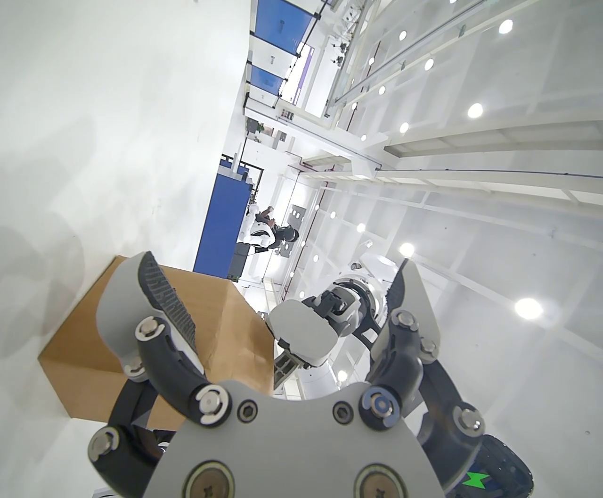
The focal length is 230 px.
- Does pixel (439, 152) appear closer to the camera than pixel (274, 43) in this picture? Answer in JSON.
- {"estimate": false}
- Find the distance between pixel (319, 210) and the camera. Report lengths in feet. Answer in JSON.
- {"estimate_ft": 32}
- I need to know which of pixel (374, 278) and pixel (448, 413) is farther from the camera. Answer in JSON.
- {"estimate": "pixel (374, 278)"}
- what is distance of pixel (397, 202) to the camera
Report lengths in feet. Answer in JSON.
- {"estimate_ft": 26}
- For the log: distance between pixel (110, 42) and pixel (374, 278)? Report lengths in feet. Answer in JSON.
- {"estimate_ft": 1}
